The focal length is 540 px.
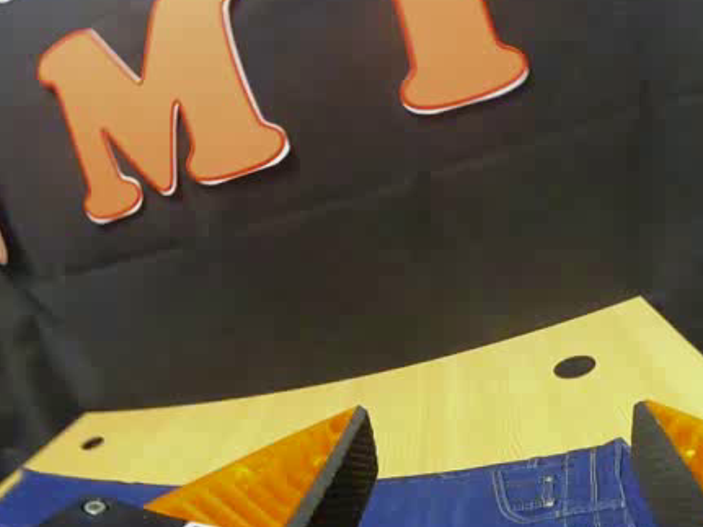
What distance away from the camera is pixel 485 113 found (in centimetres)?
61.3

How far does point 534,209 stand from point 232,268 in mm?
419

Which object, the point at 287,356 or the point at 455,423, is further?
the point at 287,356

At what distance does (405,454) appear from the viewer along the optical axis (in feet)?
1.707

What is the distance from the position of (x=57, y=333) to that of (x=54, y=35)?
1.671 ft

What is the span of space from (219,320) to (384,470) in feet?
1.165

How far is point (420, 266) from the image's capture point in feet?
2.277

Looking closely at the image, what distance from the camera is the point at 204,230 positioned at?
692 mm

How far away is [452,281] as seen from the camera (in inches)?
27.51

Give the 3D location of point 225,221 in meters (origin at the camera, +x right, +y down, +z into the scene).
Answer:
(-0.170, -0.059, 0.686)

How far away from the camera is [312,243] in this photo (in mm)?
691

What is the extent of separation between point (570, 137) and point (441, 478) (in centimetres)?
49.0

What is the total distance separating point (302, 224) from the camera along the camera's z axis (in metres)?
0.683

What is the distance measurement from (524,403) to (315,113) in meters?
0.464

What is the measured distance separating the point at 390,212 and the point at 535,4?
0.359 m

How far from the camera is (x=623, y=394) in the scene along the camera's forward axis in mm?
474

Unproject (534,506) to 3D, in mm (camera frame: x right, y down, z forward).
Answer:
(129, 229, 362)

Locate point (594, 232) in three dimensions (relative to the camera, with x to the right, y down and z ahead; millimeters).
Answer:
(328, -42, 654)

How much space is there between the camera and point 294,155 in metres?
0.655
